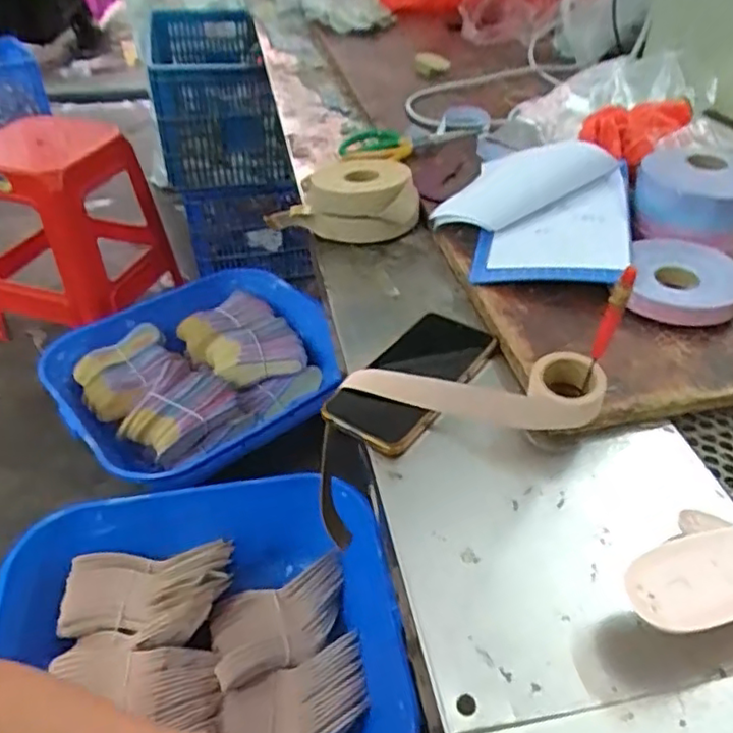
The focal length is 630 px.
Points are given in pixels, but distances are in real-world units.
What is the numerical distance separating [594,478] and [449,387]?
0.405ft

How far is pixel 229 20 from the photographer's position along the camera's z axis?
1.941 metres

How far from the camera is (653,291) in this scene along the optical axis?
0.562 meters

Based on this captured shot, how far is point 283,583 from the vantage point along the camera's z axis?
3.715ft

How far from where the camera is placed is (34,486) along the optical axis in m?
1.449

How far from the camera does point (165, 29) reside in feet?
6.131

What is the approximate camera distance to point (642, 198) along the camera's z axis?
63.6cm

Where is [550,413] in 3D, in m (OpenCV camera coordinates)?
(0.134, 0.035, 0.462)

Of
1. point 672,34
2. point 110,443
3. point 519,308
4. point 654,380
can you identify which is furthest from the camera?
point 110,443

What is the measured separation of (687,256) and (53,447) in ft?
4.566

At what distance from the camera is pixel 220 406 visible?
1.359 meters

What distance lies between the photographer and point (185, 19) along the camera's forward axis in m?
1.840

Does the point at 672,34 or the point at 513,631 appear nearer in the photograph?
the point at 513,631

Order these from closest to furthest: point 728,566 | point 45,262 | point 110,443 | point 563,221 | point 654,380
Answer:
point 728,566, point 654,380, point 563,221, point 110,443, point 45,262

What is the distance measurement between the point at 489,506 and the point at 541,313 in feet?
0.670

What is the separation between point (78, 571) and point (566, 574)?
0.890 m

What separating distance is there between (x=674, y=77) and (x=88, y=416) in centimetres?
123.6

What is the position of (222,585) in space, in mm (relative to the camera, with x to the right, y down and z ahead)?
(-237, 361, 1041)

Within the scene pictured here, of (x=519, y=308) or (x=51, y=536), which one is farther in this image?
(x=51, y=536)

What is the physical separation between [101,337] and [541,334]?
1.204m

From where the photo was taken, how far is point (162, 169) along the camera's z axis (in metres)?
2.626

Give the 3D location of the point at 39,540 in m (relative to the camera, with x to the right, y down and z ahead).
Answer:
(-0.547, 0.290, 1.058)

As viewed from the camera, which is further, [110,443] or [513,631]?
[110,443]
